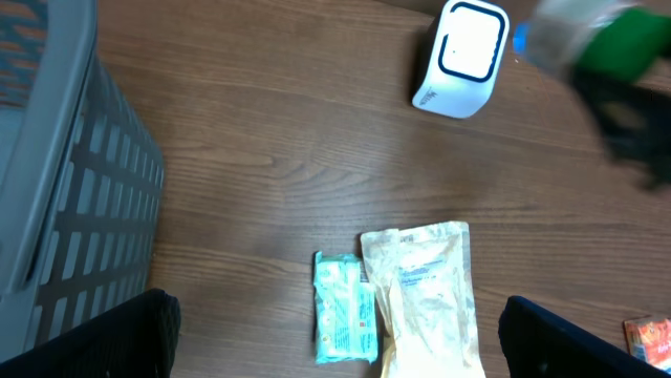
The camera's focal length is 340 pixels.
In the photo, does the teal packet lie right or left of the grey basket near (82, 161)?
Right.

Horizontal direction for moving the white barcode scanner to the teal packet? (left/right)
Left.

which way should the gripper go, right or left, to give the beige pouch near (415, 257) more room?
Left.

Which vertical direction in the frame gets the white barcode scanner over to the grey basket near (82, 161)?
Down.

Seen from the camera, does the grey basket near (82, 161) appear farther or closer than the beige pouch?
Closer.

Does the teal packet have to move farther from or closer to the camera to get to the grey basket near (82, 161)?
Closer.

Say whether the beige pouch appears up or down from the white barcode scanner in the image.
Down.

depth check: moving the white barcode scanner to the grey basket near (82, 161), does it go closer to the camera or farther from it?
Closer.

